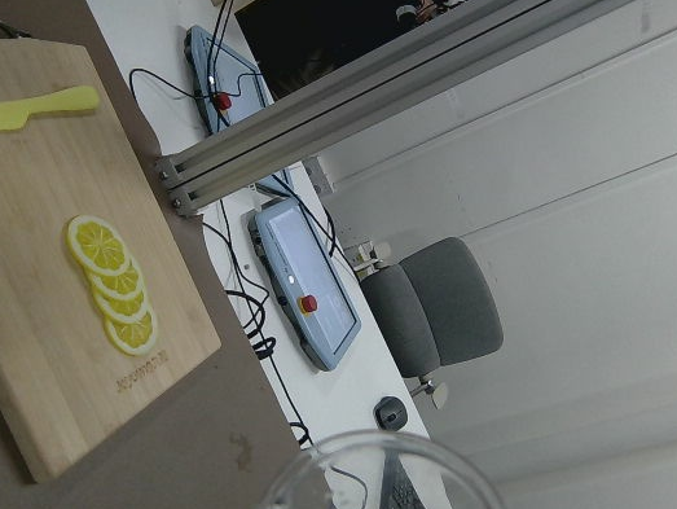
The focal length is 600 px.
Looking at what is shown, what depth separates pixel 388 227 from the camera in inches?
103.06

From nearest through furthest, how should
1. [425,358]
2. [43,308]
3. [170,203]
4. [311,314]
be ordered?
[43,308] → [170,203] → [311,314] → [425,358]

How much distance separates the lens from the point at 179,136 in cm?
90.7

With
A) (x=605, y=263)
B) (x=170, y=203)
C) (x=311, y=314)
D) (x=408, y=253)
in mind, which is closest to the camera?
(x=170, y=203)

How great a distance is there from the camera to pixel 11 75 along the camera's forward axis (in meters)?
0.475

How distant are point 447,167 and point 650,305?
3.158 feet

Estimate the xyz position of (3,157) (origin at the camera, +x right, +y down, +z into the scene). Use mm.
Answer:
(-252, -73, 440)

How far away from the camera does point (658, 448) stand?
87.90 inches

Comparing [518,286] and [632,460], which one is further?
[518,286]

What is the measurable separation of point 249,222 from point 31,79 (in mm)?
532

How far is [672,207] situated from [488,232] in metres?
0.677

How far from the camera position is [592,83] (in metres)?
2.234

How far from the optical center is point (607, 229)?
7.772ft

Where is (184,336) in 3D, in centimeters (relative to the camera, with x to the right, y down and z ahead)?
(-14.4, 7.6, 55.8)

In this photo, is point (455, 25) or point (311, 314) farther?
point (311, 314)

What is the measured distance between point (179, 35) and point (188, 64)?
0.058m

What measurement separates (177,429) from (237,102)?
68.4 cm

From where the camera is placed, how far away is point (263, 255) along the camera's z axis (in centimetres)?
100.1

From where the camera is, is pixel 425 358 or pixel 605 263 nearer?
pixel 425 358

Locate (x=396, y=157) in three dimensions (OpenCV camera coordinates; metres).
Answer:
(0.245, -0.410, 2.516)

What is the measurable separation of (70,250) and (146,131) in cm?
21.5

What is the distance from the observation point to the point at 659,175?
7.421ft

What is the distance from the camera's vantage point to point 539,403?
8.676ft
